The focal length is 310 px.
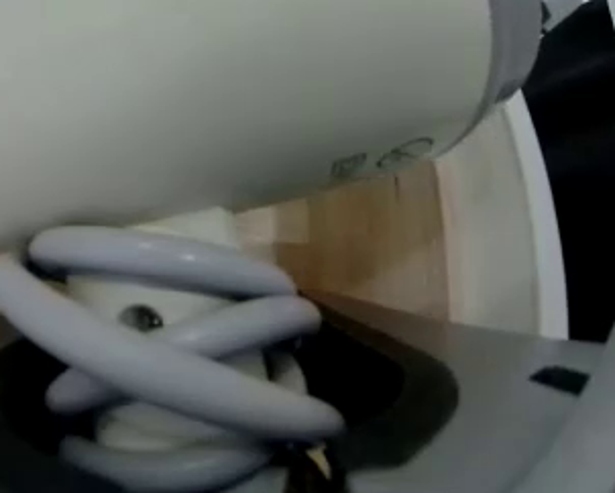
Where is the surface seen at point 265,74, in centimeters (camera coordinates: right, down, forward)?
(-0.5, -2.6, 4.3)

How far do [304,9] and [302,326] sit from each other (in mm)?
63

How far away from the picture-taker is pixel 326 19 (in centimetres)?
4.0

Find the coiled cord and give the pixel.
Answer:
[143,369]

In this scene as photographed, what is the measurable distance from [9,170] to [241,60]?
0.049 m

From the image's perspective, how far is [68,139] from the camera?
1.54 inches

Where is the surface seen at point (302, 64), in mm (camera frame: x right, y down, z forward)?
(1, -28, 44)

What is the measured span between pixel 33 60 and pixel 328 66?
49 millimetres

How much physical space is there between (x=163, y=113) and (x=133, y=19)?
0.016 meters

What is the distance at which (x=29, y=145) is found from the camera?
0.122 ft

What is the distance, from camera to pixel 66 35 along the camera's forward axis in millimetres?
28

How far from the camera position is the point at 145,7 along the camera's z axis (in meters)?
0.030

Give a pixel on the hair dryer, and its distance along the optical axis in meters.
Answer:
(206, 64), 0.038 meters

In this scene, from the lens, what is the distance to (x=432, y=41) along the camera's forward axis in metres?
0.048

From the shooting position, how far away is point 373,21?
0.138 feet

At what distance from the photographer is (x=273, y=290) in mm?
72
